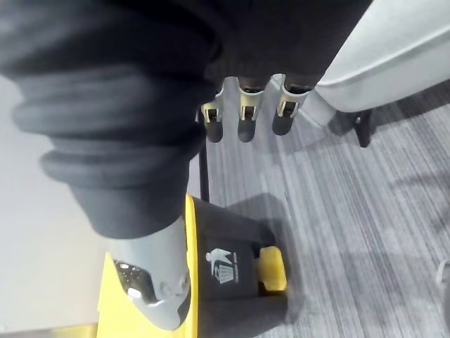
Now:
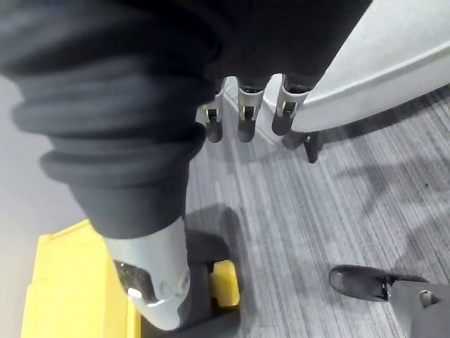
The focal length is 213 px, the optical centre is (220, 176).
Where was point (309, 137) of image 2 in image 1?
[359, 118]
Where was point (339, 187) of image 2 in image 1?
[396, 171]
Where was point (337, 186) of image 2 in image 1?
[394, 169]
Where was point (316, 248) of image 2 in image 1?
[370, 236]
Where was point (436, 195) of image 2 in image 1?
out of view
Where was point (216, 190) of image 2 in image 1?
[261, 181]
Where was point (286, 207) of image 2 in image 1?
[335, 194]
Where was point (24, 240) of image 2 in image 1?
hidden
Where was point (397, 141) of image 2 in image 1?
out of view
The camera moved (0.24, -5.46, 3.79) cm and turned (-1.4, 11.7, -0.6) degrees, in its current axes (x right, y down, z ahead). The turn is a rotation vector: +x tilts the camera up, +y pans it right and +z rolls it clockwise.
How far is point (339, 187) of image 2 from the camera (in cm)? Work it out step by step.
In image 1: (396, 171)
Lens distortion: small
Corrected for the turn = (396, 171) rotated by (1.4, -11.7, 0.6) degrees = (333, 168)
Shift in y = 168 - 187 = -19 px
Pixels from centre = 168 - 176 = -8 px
Depth = (focal length * move down - pixels from centre * move ahead) / shift = (213 * (-5.46) - (-8) * 3.79) / (-19) = (-1162.98 - (-30.32)) / (-19) = -1132.66 / (-19) = 59.6 cm
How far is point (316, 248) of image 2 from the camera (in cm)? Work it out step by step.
In image 1: (370, 236)
Lens distortion: small
Corrected for the turn = (370, 236) rotated by (1.4, -11.7, 0.6) degrees = (311, 225)
Shift in y = 225 - 248 = -23 px
Pixels from centre = 225 - 176 = 49 px
Depth = (focal length * move down - pixels from centre * move ahead) / shift = (213 * (-5.46) - 49 * 3.79) / (-23) = (-1162.98 - 185.71) / (-23) = -1348.69 / (-23) = 58.6 cm
